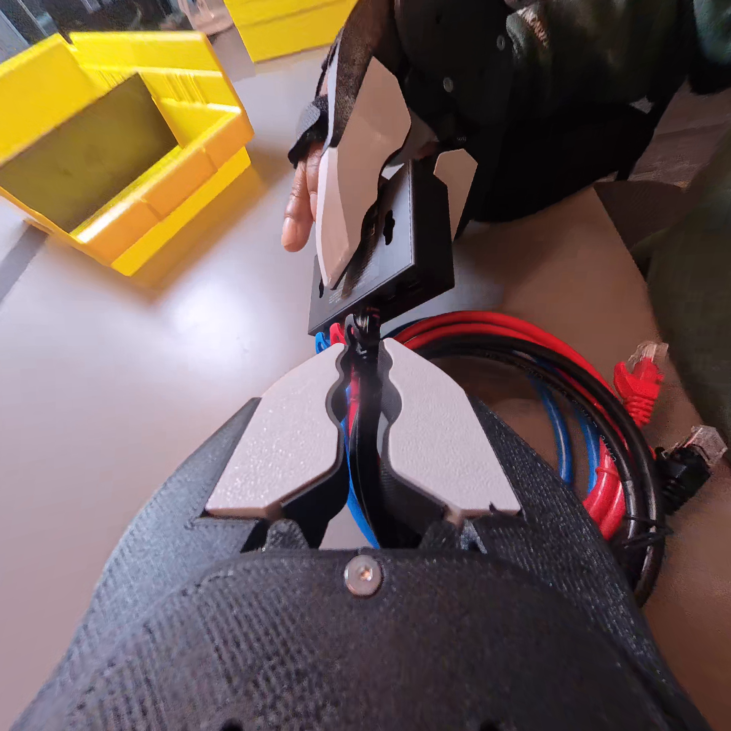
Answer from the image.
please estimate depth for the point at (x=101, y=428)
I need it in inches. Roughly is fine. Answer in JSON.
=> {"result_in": 9}
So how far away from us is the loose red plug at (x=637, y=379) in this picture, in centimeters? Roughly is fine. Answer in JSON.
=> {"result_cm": 14}
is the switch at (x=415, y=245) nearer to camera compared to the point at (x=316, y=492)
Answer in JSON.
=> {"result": false}
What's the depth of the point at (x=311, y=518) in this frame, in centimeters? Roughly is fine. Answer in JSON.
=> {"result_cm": 7}
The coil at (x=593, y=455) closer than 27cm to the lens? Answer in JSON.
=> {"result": true}
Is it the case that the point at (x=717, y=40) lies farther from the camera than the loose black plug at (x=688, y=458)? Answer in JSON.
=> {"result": true}
